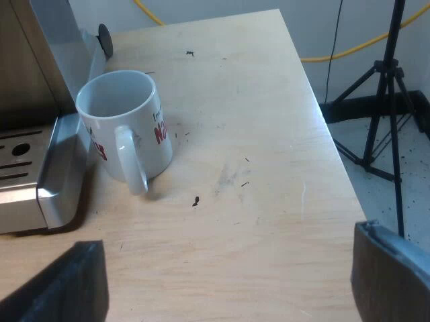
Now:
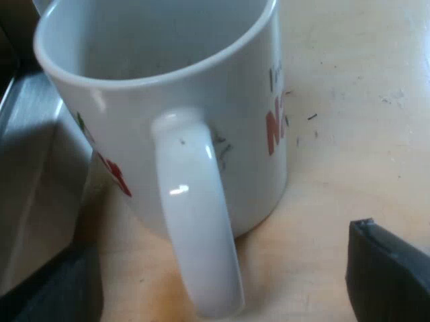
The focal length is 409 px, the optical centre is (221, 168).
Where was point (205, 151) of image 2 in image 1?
[130, 137]
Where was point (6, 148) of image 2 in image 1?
[59, 142]
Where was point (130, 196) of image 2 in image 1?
[106, 160]
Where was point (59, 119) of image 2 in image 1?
[77, 132]
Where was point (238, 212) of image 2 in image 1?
[148, 166]
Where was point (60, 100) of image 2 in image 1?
[78, 125]
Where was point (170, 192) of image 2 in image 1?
[119, 147]
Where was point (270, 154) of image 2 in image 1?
[158, 144]
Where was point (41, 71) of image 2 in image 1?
[68, 114]
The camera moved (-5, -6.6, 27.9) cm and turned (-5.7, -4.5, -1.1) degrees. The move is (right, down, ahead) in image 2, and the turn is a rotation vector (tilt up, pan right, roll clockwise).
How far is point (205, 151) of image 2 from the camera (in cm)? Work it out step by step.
In image 1: (130, 137)
Lens distortion: small
Without the rotation = (130, 137) rotated by (5.7, 4.5, 1.1) degrees = (163, 95)
Shift in y = 95 - 151 = -56 px
Pixels from centre = 95 - 168 = -73 px
Depth = (focal length × move down - pixels from centre × move ahead) / shift = (409 × (-6.6) - (-73) × 27.9) / (-56) = (-2699.4 - (-2036.7)) / (-56) = -662.7 / (-56) = 11.8 cm
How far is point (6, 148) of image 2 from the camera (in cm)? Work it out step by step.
In image 1: (59, 142)
Lens distortion: small
Without the rotation = (59, 142) rotated by (5.7, 4.5, 1.1) degrees = (94, 99)
Shift in x = 94 - 6 = 88 px
Pixels from centre = 94 - 221 = -127 px
Depth = (focal length × move right - pixels from centre × move ahead) / shift = (409 × (-5) - (-127) × 27.9) / 88 = (-2045 - (-3543.3)) / 88 = 1498.3 / 88 = 17.0 cm
